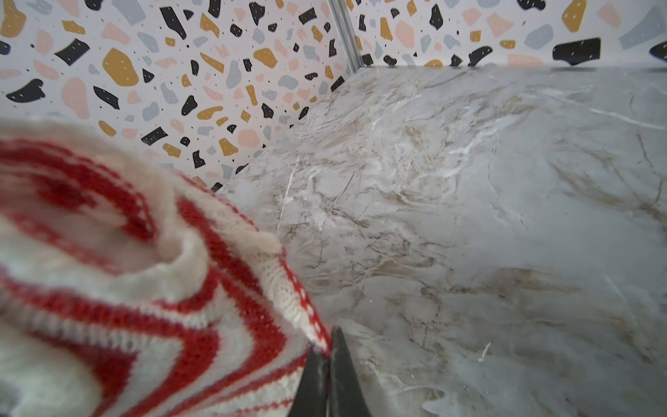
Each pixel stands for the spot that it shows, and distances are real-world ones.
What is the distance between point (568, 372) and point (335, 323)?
7.76 inches

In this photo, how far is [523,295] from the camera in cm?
21.3

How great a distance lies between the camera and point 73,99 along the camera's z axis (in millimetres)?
488

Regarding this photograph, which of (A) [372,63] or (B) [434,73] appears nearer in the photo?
(B) [434,73]

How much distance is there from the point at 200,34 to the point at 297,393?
710 millimetres

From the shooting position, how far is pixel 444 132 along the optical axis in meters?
0.387

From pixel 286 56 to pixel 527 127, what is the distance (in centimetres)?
59.4

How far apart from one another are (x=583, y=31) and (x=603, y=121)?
0.552 ft

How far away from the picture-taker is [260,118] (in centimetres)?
68.8

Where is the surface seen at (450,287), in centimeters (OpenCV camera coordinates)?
(12.7, 7.9, 24.3)

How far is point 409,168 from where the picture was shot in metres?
0.372

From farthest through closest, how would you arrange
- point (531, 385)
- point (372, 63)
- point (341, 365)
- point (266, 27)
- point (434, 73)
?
1. point (372, 63)
2. point (266, 27)
3. point (434, 73)
4. point (531, 385)
5. point (341, 365)

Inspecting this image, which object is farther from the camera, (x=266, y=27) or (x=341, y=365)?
(x=266, y=27)

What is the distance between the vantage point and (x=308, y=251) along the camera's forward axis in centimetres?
35.8

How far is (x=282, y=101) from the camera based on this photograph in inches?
27.63

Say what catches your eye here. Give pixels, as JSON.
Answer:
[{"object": "knit", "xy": [216, 289]}]

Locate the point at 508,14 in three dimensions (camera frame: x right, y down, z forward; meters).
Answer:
(0.309, -0.308, 0.402)

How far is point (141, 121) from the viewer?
0.555 m
